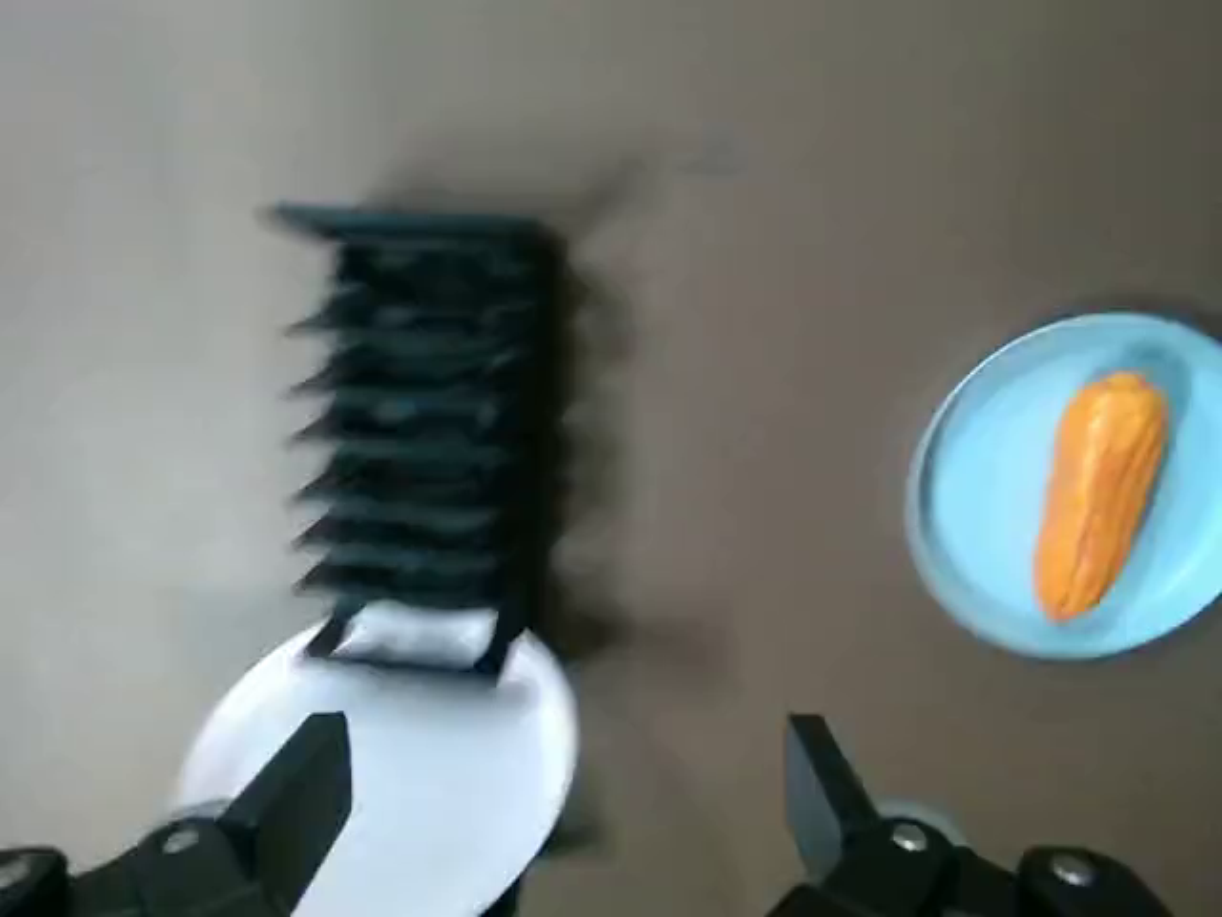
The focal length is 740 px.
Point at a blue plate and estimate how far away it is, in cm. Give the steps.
Position in the image: (982, 463)
Opposite edges: (1063, 321), (1063, 658)
Size in the image = 658 - 321 = 337 px
Actual size ≈ 18.7 cm
Depth = focal length × actual size / size in the image = 740 × 18.7 / 337 = 41.1 cm
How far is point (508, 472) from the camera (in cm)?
38.3
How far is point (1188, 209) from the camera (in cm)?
37.1
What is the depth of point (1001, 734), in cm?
44.2
